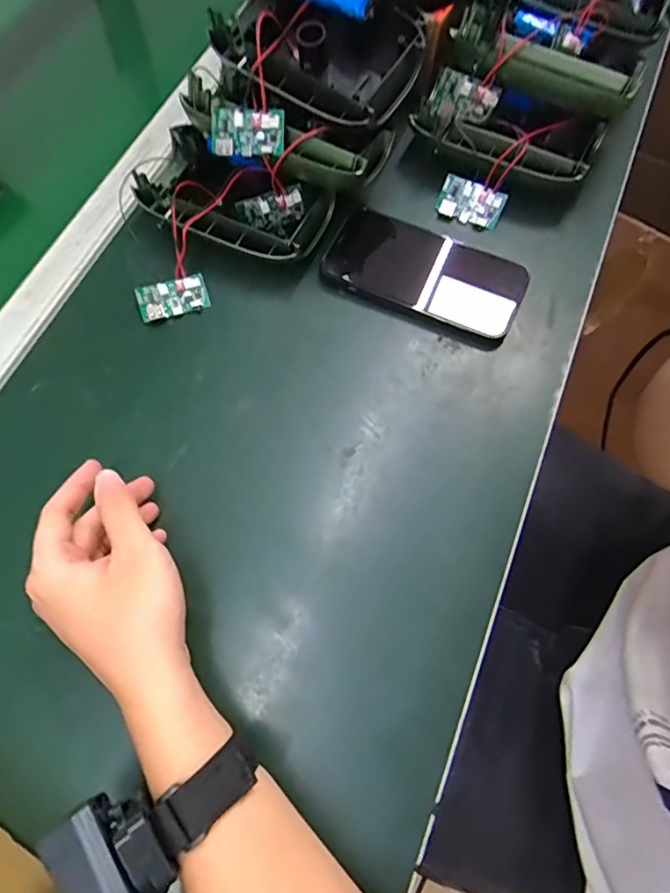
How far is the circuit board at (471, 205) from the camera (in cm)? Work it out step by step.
Edges: (439, 193), (502, 214)
Real span ≈ 5.7 cm
Apparent span = √((502 - 439)² + (214 - 193)²) = 66 px
Focal length ≈ 530 px
Depth = focal length · real span / apparent span = 530 · 5.7 / 66 = 45.8 cm
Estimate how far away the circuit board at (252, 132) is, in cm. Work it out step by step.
Edges: (210, 132), (284, 132)
Real span ≈ 5.5 cm
Apparent span = 284 - 210 = 74 px
Depth = focal length · real span / apparent span = 530 · 5.5 / 74 = 39.4 cm
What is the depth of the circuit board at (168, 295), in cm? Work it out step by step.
Edges: (138, 309), (208, 291)
Real span ≈ 5.9 cm
Apparent span = √((208 - 138)² + (309 - 291)²) = 72 px
Depth = focal length · real span / apparent span = 530 · 5.9 / 72 = 43.4 cm
